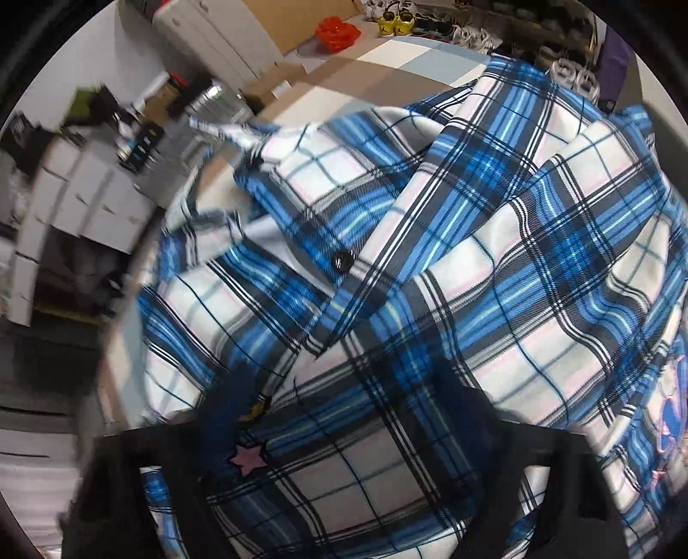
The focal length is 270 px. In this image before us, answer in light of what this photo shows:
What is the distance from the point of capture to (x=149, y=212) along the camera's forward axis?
3.230 feet

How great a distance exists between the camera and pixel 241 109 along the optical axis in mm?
775

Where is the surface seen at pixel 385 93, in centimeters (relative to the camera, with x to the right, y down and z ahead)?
(4.5, -21.6, 22.3)

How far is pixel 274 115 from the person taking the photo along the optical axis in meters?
0.274

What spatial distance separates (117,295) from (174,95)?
109.0 cm

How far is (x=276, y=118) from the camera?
0.270 meters

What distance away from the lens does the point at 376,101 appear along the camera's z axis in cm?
22.3

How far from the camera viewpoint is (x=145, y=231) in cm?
103.0

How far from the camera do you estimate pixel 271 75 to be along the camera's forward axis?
0.798 m

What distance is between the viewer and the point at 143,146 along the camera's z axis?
2.044 ft

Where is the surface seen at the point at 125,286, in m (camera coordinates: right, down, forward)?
(-1.179, -0.042, 1.077)

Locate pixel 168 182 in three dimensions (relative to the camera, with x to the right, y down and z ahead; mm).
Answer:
(-675, -431, 791)

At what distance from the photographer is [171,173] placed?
2.537ft
